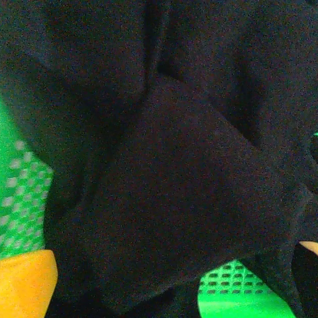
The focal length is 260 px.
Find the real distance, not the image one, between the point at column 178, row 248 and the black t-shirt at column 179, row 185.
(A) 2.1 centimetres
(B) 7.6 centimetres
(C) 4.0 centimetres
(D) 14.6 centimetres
(A) 2.1 centimetres
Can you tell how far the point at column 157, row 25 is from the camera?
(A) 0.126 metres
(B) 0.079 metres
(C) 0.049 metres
(B) 0.079 metres
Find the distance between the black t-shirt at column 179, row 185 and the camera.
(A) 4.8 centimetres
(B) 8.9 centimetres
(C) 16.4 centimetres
(B) 8.9 centimetres
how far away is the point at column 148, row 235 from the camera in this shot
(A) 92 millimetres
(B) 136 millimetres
(A) 92 millimetres
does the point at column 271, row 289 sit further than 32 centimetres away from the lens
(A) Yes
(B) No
(B) No
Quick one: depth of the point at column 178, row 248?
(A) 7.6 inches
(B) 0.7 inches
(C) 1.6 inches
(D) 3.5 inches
(D) 3.5 inches
